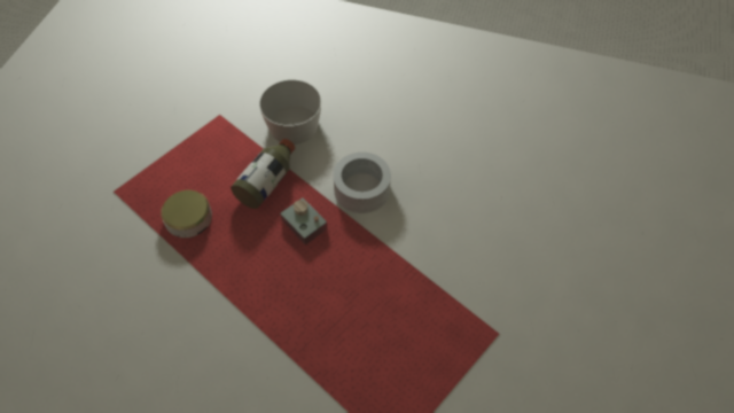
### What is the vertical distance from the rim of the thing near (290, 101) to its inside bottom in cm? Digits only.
6.4

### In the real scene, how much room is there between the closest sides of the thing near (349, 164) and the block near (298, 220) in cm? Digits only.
5.1

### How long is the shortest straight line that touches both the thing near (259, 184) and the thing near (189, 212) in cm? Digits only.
4.5

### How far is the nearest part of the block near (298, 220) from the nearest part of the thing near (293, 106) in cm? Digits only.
13.8

